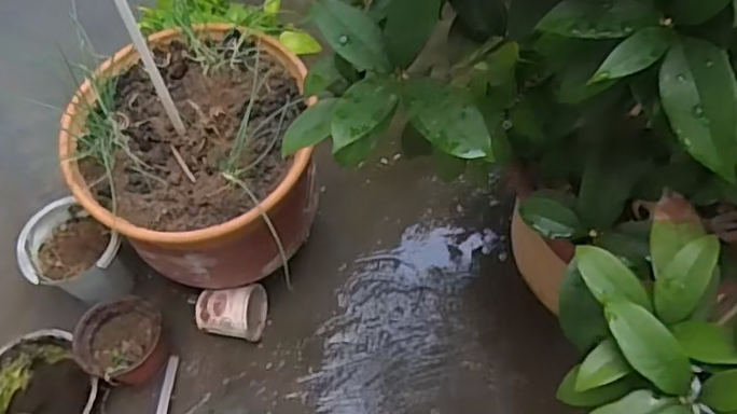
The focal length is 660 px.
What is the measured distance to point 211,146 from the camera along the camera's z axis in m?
1.172

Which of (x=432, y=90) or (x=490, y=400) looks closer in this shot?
(x=432, y=90)

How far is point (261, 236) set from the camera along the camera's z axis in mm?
1165

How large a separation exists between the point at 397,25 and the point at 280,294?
3.441ft

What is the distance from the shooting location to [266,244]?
121.1 cm

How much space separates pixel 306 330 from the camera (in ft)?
4.483

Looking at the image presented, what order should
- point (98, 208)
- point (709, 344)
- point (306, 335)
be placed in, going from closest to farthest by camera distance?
1. point (709, 344)
2. point (98, 208)
3. point (306, 335)

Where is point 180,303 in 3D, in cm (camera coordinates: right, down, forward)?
(-38.9, 20.0, 136.6)

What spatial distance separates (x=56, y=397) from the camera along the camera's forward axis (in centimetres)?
130.8

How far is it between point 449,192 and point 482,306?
0.895ft

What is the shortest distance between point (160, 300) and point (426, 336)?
0.561 m

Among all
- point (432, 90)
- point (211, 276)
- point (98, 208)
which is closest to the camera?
point (432, 90)

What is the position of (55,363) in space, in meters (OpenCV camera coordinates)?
(-0.633, 0.317, 1.335)

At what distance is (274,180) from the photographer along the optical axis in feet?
3.688

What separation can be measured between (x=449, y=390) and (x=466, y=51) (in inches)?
35.74

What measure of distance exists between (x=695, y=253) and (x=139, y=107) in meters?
1.053

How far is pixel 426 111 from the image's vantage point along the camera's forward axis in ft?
1.367

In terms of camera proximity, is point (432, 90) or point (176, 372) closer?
point (432, 90)

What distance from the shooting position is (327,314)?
4.547 ft

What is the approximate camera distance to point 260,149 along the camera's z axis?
115.3 cm

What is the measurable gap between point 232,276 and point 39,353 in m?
0.443

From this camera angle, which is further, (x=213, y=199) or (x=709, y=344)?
(x=213, y=199)

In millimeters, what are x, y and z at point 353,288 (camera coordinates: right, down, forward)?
(-31, 173, 1404)
